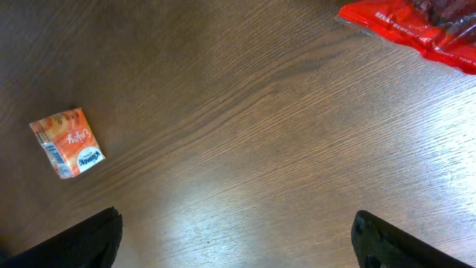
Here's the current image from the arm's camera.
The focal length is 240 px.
If a torch held at the camera lights two identical objects, which ends up lit more weakly, the orange pack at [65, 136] or the red snack packet at [430, 25]?
Answer:
The orange pack.
Scanning this image left to right, as in English, would you reach the red snack packet at [430, 25] before or after the centre?
Answer:
After.
If the red snack packet at [430, 25] were moved farther out on its current side of the gripper, which way would it go in the image, left or right?
Answer:
Right.
Which fits the blank to make this false, farther from or closer to: 'the orange pack is ___ the camera than the red snack packet at [430, 25]'?
Answer:
Closer to.
Going by the picture, should the orange pack be shifted right or left to make it more off-centre?
Answer:
Left.
Which of the image's two halves, right or left, should you print if you want the orange pack out of the print?
Answer:
Right.
